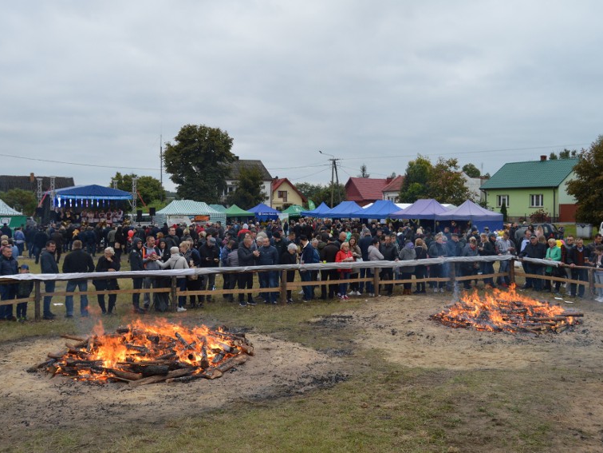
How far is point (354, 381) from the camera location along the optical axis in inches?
308

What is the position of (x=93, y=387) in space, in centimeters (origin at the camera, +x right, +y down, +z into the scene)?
(-306, 236, 775)

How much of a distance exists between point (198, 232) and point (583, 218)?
26581 millimetres

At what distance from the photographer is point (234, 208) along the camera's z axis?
37.3 metres

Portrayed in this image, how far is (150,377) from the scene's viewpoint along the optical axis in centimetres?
799

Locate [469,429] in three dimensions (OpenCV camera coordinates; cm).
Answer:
(194, 235, 603)

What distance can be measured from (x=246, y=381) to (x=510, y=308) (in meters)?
7.10

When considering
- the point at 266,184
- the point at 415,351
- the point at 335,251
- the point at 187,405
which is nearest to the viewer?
the point at 187,405

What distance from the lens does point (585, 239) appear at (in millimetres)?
36327

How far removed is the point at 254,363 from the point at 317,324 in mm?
3147

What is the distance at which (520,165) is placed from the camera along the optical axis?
56.1m

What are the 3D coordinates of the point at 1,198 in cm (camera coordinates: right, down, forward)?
(-3104, -289, 5473)

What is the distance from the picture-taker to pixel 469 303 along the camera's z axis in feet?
42.1

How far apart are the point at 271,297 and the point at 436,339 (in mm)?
5115

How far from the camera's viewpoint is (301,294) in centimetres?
1534

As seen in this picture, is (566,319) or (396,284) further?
(396,284)

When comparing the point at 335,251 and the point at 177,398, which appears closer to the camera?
the point at 177,398

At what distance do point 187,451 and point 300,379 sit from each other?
8.88 ft

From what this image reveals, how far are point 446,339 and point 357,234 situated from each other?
37.2 feet

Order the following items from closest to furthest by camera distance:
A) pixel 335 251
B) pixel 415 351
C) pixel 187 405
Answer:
pixel 187 405 → pixel 415 351 → pixel 335 251

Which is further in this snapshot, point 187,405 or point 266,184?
point 266,184

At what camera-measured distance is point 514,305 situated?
12.5 metres

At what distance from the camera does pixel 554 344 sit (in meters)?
9.94
